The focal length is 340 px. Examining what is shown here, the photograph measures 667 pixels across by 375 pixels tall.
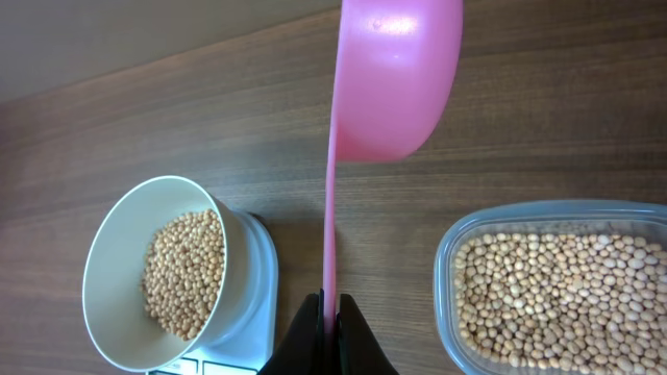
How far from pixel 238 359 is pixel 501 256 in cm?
25.7

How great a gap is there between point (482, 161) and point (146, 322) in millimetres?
363

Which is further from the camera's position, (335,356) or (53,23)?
(53,23)

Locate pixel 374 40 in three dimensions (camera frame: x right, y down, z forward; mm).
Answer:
(12, -40, 91)

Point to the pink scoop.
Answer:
(396, 72)

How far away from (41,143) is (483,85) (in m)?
0.736

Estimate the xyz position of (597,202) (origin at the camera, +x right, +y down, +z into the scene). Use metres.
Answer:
(0.170, 0.010, 0.213)

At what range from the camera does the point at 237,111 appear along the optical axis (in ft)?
1.473

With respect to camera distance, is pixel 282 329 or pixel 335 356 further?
pixel 282 329

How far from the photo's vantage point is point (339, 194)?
36.0 cm

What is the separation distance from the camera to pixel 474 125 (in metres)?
0.327

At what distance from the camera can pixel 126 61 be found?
562mm

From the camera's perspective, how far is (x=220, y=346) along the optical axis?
1.098 ft

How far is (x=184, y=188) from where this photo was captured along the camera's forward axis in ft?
1.058

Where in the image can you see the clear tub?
(448,250)

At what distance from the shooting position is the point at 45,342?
18.22 inches

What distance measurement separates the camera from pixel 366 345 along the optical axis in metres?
0.065

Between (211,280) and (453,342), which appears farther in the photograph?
(211,280)

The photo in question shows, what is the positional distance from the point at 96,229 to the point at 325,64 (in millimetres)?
404
